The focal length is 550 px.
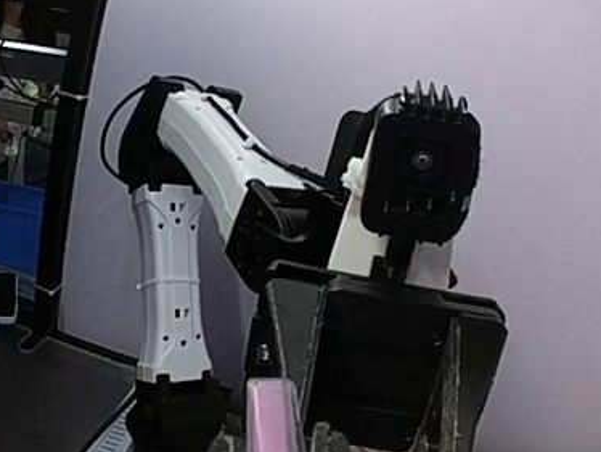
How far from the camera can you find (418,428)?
0.673 feet

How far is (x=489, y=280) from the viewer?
27.48 inches

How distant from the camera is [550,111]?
631 mm

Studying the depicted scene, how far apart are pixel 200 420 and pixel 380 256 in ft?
1.167

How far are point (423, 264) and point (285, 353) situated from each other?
75 millimetres

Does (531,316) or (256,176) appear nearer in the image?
(256,176)

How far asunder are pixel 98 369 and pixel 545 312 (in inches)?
24.48

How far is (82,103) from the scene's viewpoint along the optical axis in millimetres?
666

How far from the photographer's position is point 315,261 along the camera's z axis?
324 millimetres

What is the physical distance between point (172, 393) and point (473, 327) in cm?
37.9

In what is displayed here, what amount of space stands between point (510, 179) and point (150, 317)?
1.499 ft

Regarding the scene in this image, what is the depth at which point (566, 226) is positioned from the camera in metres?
0.670

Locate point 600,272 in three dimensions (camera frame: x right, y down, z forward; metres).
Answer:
(0.413, 0.071, 0.684)

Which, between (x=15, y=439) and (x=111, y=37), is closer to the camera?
(x=15, y=439)

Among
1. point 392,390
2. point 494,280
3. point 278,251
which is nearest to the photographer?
point 392,390

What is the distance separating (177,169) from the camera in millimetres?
530

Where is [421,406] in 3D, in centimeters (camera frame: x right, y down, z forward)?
(4.9, 7.3, 21.1)

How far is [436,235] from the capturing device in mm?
193

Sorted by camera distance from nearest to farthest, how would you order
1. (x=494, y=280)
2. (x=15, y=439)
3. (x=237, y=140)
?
1. (x=237, y=140)
2. (x=15, y=439)
3. (x=494, y=280)

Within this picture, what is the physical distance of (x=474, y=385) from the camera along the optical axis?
0.169 meters

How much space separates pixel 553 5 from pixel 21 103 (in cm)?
77.5

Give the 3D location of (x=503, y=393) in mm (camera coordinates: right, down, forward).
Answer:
(294, 245, 742)

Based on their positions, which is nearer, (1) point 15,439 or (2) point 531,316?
(1) point 15,439
